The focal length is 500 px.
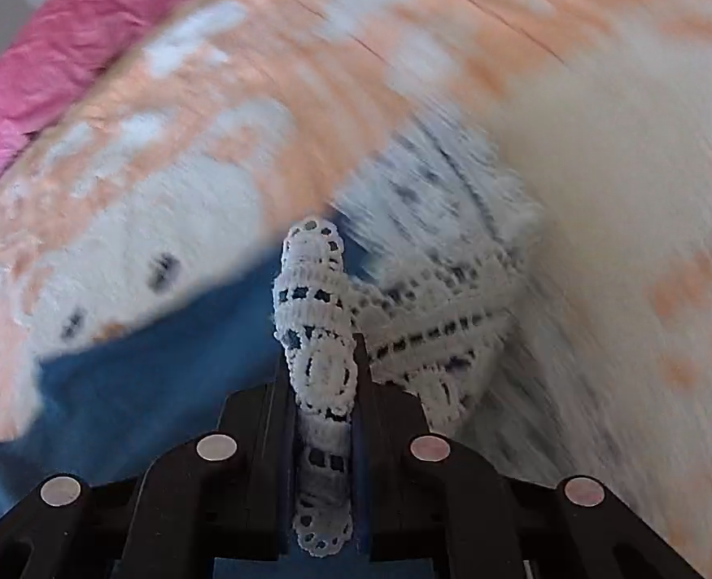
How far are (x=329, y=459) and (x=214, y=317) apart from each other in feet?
0.523

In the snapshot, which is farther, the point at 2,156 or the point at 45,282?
the point at 2,156

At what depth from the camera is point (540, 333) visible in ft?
0.556

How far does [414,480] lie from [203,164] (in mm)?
348

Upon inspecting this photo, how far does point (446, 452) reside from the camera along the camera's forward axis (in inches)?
3.13

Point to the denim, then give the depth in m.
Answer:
(171, 365), 0.243 m

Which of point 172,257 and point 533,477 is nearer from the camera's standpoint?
point 533,477

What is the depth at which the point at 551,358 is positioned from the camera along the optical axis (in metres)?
0.163

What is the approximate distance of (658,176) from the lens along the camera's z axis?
6.63 inches

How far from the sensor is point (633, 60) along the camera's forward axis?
0.199 metres

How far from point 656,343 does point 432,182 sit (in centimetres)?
9.8

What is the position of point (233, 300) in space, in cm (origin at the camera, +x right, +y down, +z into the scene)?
(-6.0, 0.6, 24.2)

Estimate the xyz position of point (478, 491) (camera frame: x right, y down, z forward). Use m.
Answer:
(0.019, 0.031, 0.071)

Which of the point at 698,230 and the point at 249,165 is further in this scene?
the point at 249,165

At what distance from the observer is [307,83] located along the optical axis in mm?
351

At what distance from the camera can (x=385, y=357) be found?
135 mm

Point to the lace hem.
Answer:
[313,283]

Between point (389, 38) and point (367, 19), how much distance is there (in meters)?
0.047

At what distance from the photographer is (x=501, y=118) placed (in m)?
0.229
